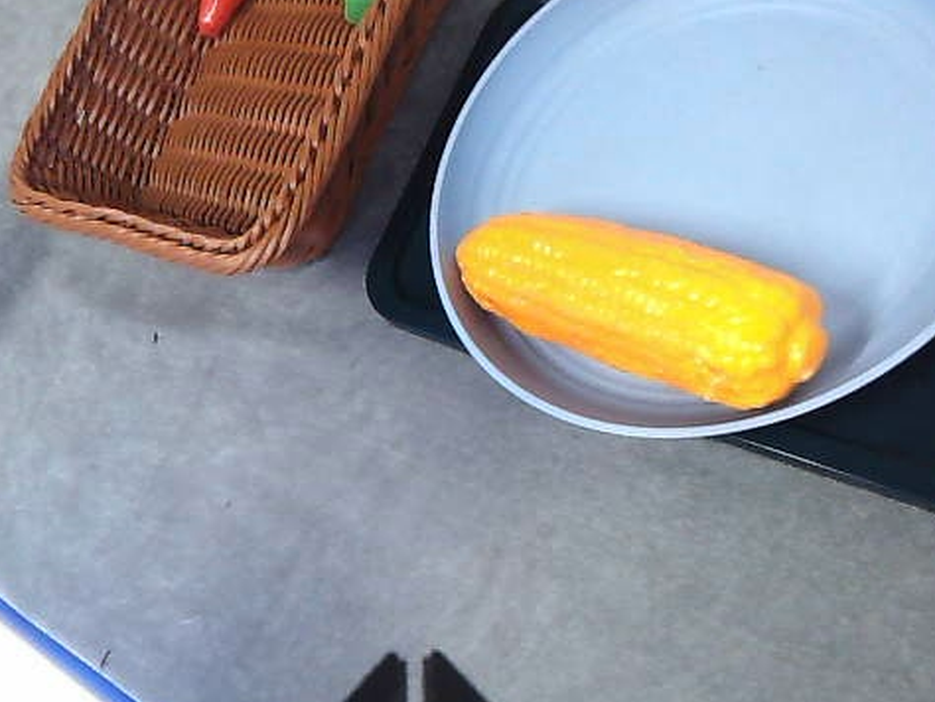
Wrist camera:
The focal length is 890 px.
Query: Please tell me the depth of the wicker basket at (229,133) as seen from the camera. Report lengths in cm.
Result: 46.1cm
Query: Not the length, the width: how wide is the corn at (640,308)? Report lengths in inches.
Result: 1.8in
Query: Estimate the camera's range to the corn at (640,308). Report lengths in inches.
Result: 11.1in
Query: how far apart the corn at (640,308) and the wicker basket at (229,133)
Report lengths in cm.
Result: 27.3cm
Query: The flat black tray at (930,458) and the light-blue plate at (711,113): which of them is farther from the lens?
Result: the light-blue plate
